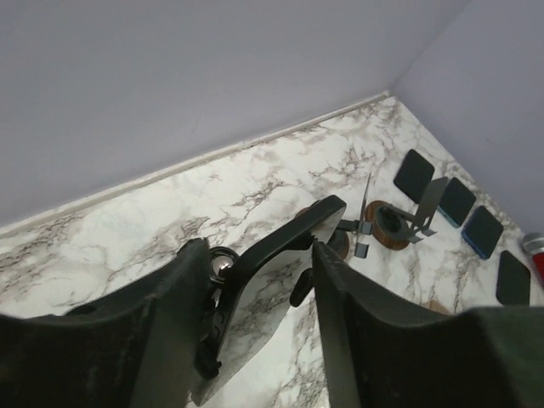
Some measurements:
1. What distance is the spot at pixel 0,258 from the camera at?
Approximately 29.9 cm.
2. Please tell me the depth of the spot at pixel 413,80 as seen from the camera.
Approximately 85.1 cm.
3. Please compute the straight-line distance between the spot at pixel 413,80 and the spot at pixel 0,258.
Approximately 90.2 cm.
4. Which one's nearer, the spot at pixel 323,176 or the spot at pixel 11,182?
The spot at pixel 11,182.
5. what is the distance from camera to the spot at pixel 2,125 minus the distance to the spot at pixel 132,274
Approximately -10.7 cm.
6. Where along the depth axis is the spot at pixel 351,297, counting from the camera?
Approximately 8.2 cm.
